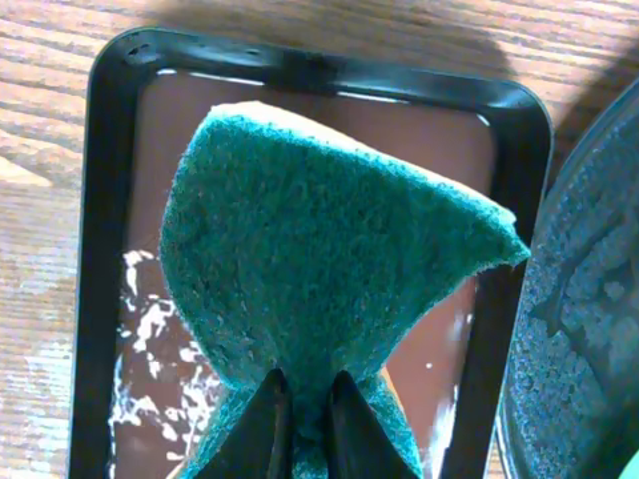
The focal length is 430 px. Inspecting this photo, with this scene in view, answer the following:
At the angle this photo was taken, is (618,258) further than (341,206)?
Yes

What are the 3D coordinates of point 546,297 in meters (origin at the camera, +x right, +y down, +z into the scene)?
(0.118, 0.030, 0.227)

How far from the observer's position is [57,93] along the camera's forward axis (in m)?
0.20

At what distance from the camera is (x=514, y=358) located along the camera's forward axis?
0.754 feet

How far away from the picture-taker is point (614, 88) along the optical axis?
220 millimetres

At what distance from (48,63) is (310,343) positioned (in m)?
0.20

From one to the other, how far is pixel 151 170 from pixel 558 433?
25.5 centimetres

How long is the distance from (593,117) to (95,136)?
234mm

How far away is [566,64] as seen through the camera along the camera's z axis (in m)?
0.22

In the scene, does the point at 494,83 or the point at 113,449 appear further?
the point at 113,449

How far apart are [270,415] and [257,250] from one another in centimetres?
3.2

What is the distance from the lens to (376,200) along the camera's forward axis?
85 millimetres

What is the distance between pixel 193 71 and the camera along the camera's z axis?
0.20m

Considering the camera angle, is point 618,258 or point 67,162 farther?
point 618,258

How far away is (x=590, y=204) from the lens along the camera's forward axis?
22.2 cm

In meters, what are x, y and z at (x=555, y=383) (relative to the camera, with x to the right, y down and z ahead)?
(0.127, 0.078, 0.234)

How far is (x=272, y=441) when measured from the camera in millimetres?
64
